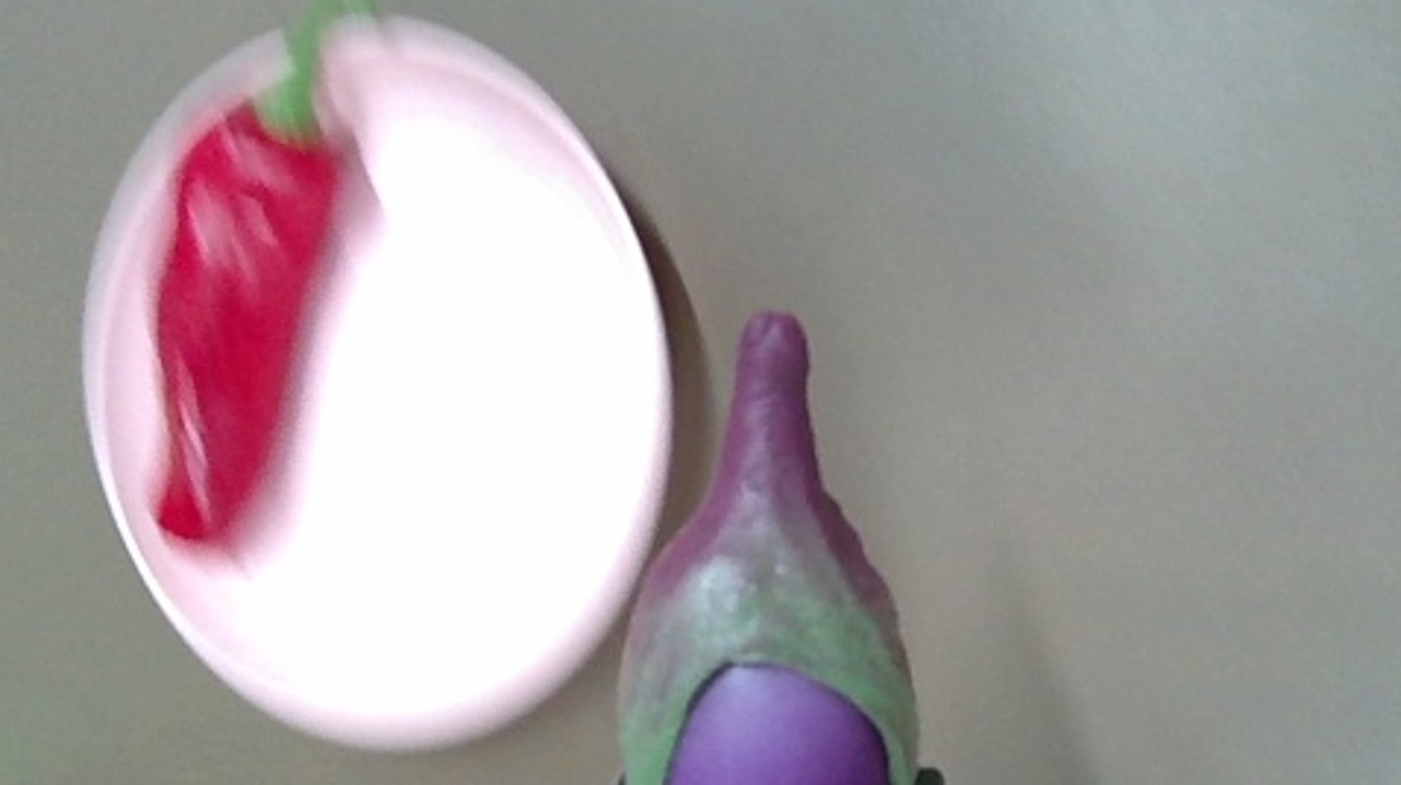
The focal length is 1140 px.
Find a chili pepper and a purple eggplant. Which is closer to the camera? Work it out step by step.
Chili pepper: at (259, 183), depth ≈ 31.7 cm
Purple eggplant: at (766, 683), depth ≈ 12.8 cm
Depths: 12.8 < 31.7
Closer: purple eggplant
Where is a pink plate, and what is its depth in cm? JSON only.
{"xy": [441, 552], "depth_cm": 34.0}
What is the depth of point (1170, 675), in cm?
28.6
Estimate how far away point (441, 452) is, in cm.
33.9
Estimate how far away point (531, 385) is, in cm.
32.9
